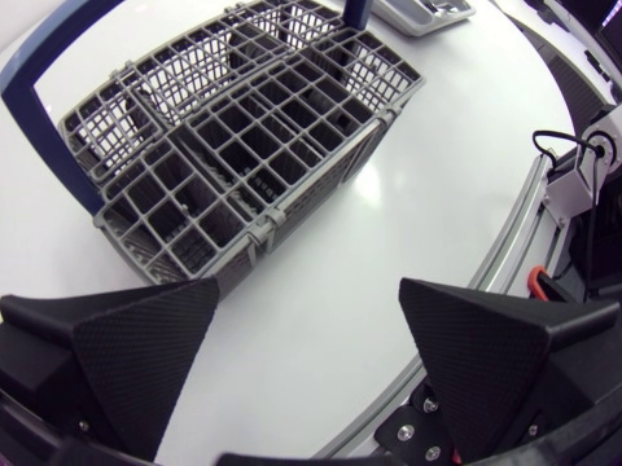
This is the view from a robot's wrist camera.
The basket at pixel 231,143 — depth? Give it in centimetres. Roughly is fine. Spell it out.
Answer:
fourteen centimetres
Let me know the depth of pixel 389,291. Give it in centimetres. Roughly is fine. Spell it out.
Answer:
twenty-six centimetres
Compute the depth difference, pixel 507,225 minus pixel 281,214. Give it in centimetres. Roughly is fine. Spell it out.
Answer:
sixteen centimetres
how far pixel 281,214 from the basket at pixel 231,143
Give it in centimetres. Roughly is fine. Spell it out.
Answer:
five centimetres
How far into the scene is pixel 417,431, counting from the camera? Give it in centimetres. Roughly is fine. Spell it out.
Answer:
eighteen centimetres
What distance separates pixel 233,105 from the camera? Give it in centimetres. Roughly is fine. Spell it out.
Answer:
fifteen centimetres
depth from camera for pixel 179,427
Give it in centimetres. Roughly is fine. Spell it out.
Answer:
twenty centimetres
